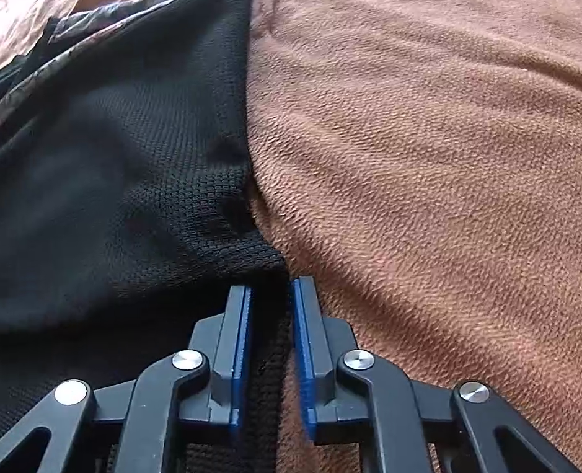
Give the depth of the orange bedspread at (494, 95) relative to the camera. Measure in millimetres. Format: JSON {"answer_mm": 140}
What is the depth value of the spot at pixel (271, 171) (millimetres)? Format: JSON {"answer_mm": 145}
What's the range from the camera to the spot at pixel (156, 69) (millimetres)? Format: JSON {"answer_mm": 181}
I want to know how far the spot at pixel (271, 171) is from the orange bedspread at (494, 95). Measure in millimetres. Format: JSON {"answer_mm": 99}
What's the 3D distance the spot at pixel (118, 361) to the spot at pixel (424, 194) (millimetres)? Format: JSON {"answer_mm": 128}
